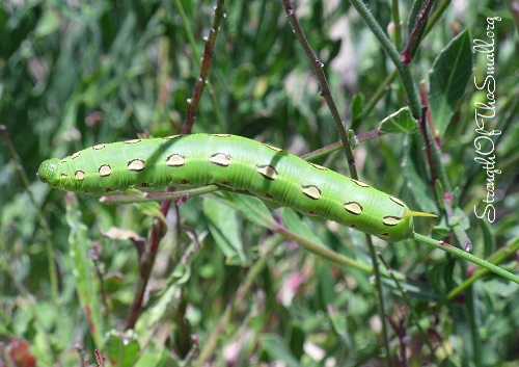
Operator: Can I get the width of the narrow leaf seen at [449, 80] (cm)? Leave out the unit.
Robot: 0.8
Operator: longest dimension the narrow leaf seen at [449, 80]
Report lengths in cm. Leave out the unit.
Robot: 2.2
Operator: Which one's further back, the thin twig seen at [345, 143] or the reddish plant stem seen at [146, 266]?
Robot: reddish plant stem
